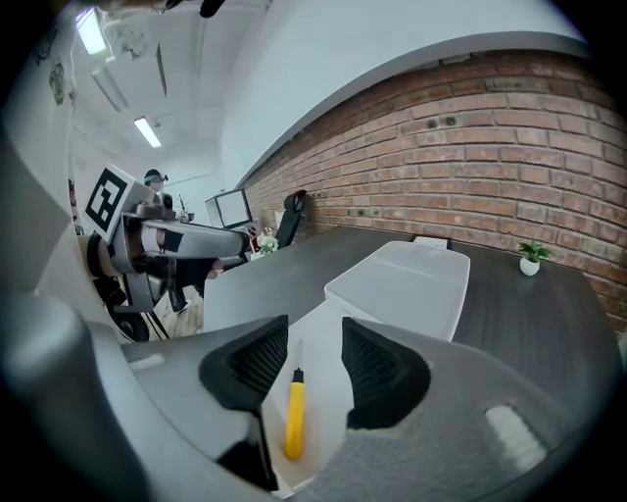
Distance of the lid at [406, 275] relative to pixel [312, 344]?
1: 13.8 centimeters 2: 9.6 centimeters 3: 20.0 centimeters 4: 6.6 centimeters
Answer:
3
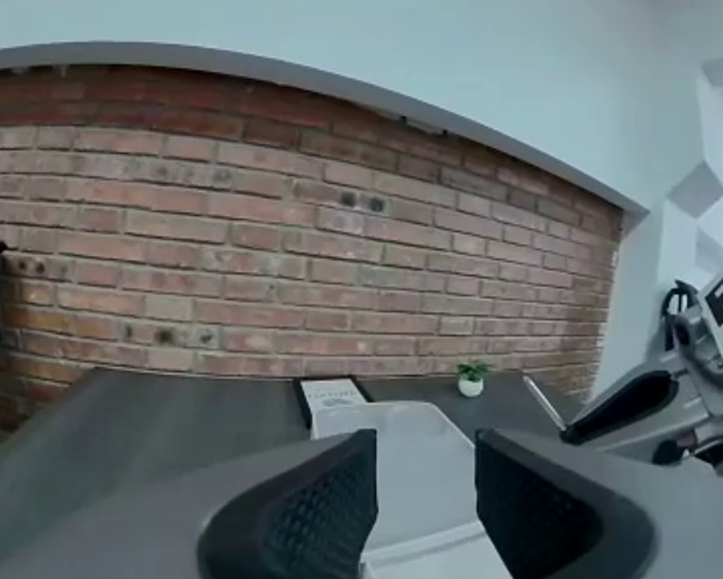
Distance of pixel [275, 115] relative to pixel [303, 95]?
1: 3.7 centimeters 2: 8.0 centimeters
Answer:
2
